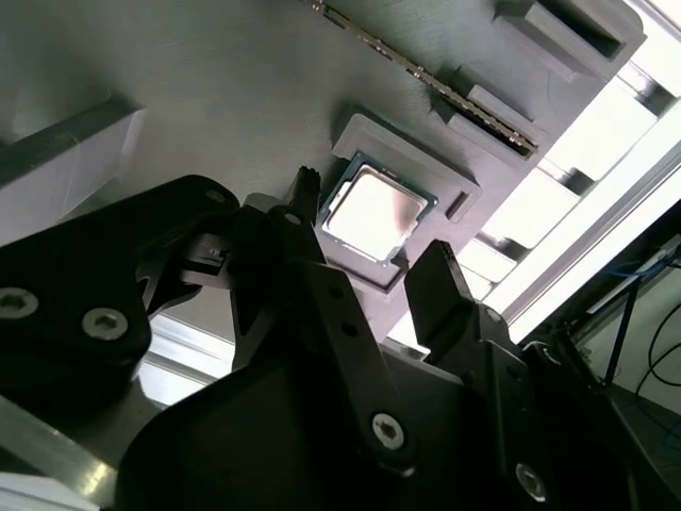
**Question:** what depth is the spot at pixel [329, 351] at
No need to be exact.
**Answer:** approximately 3 in

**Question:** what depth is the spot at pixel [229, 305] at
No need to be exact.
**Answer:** approximately 8 in

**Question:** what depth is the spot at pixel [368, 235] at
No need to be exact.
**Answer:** approximately 7 in

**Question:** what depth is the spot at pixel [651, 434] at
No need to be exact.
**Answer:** approximately 59 in

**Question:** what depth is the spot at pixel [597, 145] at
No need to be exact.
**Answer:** approximately 7 in

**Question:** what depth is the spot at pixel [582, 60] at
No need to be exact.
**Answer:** approximately 5 in

